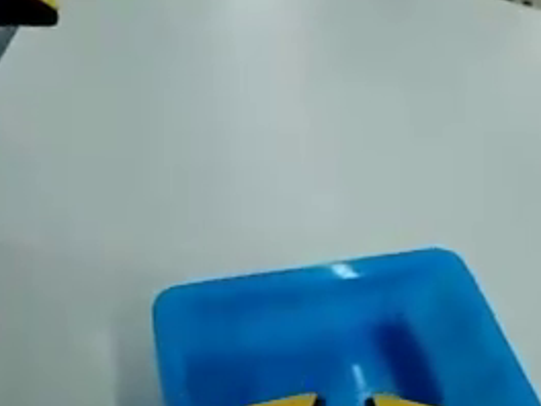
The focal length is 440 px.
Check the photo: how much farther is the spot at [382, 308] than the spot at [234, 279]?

Roughly 1 inch farther from the camera.

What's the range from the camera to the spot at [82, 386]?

6 inches.

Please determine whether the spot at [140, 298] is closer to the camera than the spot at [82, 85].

Yes.

